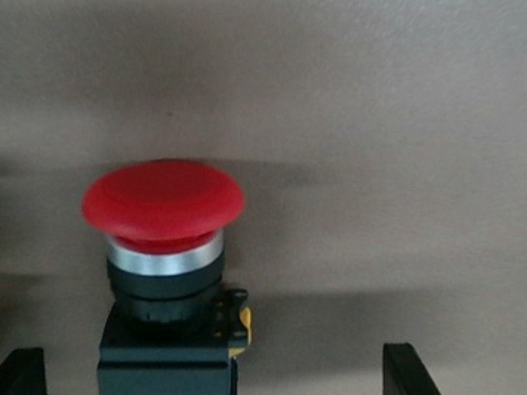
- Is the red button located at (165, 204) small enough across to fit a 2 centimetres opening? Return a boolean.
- False
